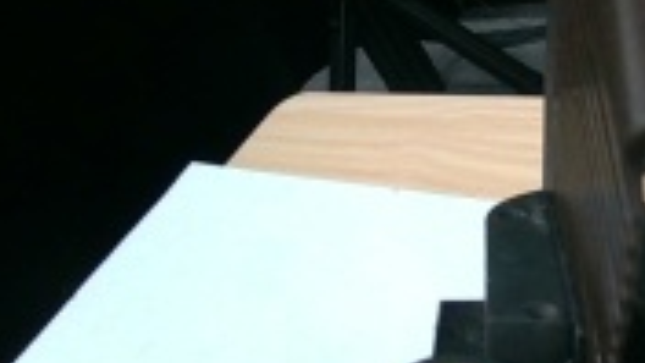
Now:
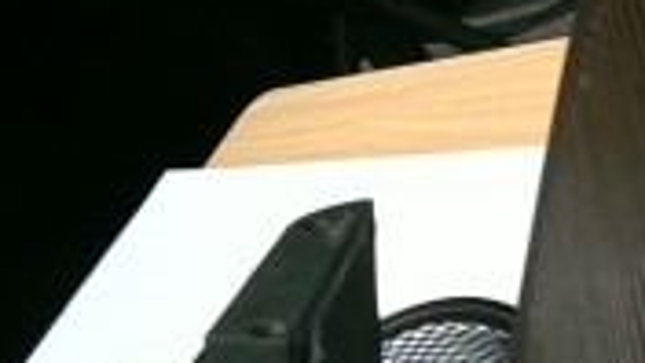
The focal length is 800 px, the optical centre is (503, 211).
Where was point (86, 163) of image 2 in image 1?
[66, 117]
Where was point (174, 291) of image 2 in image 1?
[200, 295]
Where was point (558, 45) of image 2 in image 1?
hidden
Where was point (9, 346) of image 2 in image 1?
out of view
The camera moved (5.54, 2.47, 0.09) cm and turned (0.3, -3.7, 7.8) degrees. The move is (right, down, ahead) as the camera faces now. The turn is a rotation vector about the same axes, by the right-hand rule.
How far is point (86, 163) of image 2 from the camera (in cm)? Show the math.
Match in image 1: (66, 117)
Lens distortion: small
With the camera's turn undone = (66, 117) rotated by (-0.3, 3.7, -7.8) degrees = (123, 179)
Disparity in x = 123 - 86 = 37 px
Pixels from centre = 123 - 503 = -380 px
Depth = (focal length · move right - pixels from centre · move ahead) / disparity = (800 · 5.54 - (-380) · 0.09) / 37 = (4432 - (-34.2)) / 37 = 4466.2 / 37 = 120.7 cm
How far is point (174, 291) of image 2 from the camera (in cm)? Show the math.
Match in image 1: (200, 295)
Lens distortion: small
With the camera's turn undone = (200, 295) rotated by (-0.3, 3.7, -7.8) degrees = (271, 333)
Disparity in x = 271 - 174 = 97 px
Pixels from centre = 271 - 503 = -232 px
Depth = (focal length · move right - pixels from centre · move ahead) / disparity = (800 · 5.54 - (-232) · 0.09) / 97 = (4432 - (-20.88)) / 97 = 4452.88 / 97 = 45.9 cm
